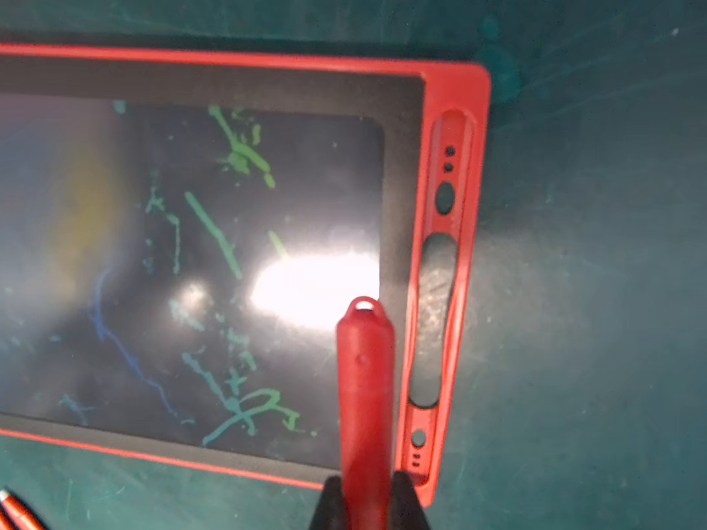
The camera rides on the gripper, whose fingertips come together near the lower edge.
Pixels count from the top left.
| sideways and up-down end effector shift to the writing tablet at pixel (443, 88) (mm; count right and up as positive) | +19, +75 |
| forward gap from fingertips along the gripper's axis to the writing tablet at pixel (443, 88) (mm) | 47 |
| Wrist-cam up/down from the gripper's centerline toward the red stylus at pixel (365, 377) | up |
